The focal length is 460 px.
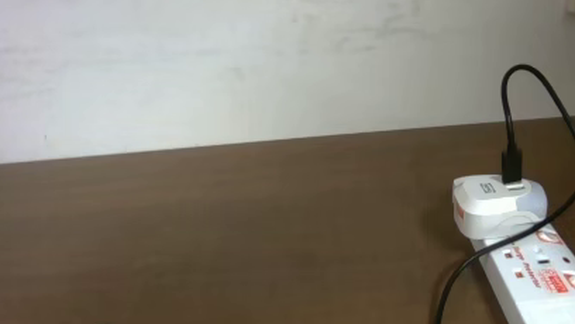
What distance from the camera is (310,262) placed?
1.276 ft

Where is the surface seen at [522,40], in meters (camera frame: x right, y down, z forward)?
(0.299, -0.156, 0.555)

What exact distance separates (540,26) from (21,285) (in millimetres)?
623

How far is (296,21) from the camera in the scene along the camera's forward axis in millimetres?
564

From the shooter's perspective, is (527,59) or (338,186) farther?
(527,59)

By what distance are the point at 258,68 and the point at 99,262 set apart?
0.294m

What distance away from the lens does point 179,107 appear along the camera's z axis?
0.620m

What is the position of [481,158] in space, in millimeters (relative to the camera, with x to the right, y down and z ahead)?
(230, -4, 519)

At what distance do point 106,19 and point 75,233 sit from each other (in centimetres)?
25.6

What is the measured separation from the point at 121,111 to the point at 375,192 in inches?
13.87

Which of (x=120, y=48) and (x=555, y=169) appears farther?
(x=120, y=48)

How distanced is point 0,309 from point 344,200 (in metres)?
0.310

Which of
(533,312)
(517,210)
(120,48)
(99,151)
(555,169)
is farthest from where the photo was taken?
(99,151)

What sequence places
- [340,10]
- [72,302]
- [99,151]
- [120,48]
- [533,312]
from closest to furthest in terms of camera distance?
[533,312] → [72,302] → [340,10] → [120,48] → [99,151]

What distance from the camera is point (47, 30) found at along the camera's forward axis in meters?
0.586

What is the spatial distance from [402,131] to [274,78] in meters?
0.185

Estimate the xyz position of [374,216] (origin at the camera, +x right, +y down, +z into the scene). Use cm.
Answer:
(8.5, 5.3, 43.9)

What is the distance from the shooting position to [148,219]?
0.489 meters

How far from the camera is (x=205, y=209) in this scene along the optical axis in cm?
49.5

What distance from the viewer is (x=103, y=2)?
568 millimetres

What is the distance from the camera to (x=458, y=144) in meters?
0.558

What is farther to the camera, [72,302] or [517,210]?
[72,302]

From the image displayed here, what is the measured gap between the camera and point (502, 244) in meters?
0.330
